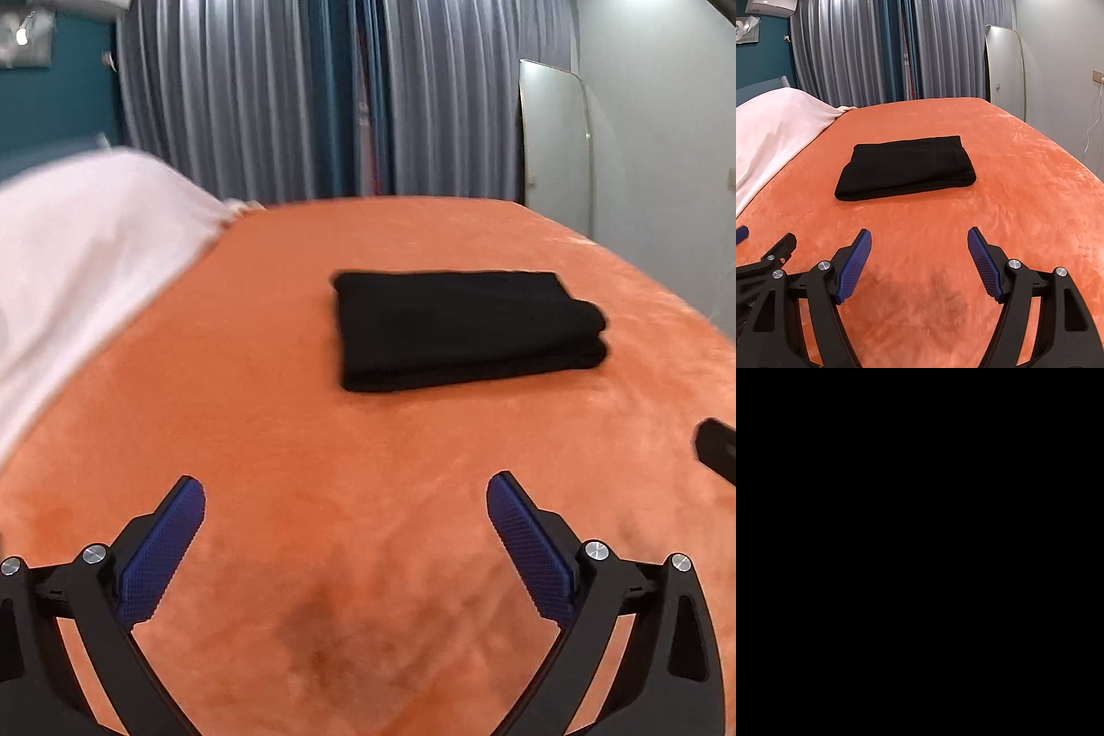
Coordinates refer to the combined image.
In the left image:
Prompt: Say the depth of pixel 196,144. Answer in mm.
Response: About 1550 mm from the camera.

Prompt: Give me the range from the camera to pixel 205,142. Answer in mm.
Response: I'd estimate 1553 mm.

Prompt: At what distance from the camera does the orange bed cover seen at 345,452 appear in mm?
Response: It's about 299 mm away.

